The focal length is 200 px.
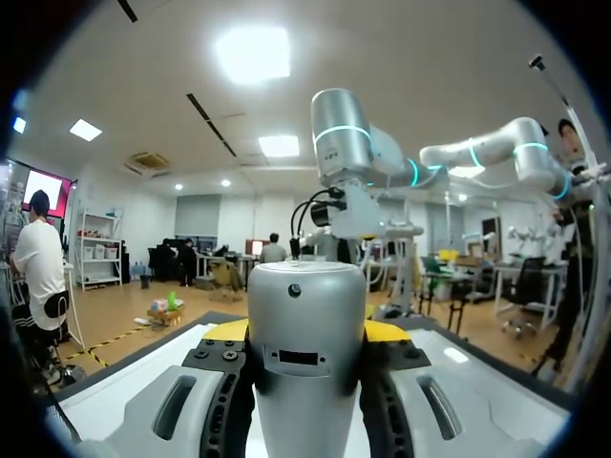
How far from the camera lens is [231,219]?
4.900m

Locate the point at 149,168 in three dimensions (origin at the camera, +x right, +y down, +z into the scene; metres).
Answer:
(-3.446, -1.451, 3.127)

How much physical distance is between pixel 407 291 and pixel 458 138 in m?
2.360

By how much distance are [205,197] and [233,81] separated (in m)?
3.989

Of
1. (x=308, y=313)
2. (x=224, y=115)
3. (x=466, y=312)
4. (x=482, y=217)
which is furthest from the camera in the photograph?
(x=482, y=217)

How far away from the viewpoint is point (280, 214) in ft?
16.154

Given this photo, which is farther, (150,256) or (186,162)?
(150,256)

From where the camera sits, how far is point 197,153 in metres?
2.978

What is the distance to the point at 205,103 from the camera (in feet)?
5.859

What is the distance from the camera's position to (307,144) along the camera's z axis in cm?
301.7

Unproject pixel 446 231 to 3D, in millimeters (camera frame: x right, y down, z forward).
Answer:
(3185, -112, 3988)

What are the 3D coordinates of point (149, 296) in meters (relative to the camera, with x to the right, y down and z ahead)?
(-2.872, 1.073, 2.642)

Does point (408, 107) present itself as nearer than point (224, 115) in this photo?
Yes

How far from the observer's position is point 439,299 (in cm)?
321.0

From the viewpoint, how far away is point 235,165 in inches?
144.25

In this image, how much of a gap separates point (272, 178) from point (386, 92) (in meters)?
3.082

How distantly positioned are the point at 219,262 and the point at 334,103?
3.522 metres

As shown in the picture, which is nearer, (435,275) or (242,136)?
(435,275)

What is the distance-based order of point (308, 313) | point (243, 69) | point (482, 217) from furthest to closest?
point (482, 217) → point (243, 69) → point (308, 313)

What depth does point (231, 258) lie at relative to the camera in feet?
14.167

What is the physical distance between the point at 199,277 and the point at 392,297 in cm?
410.2

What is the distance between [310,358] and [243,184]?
16.183ft

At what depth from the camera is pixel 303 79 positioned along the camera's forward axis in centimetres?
160.2
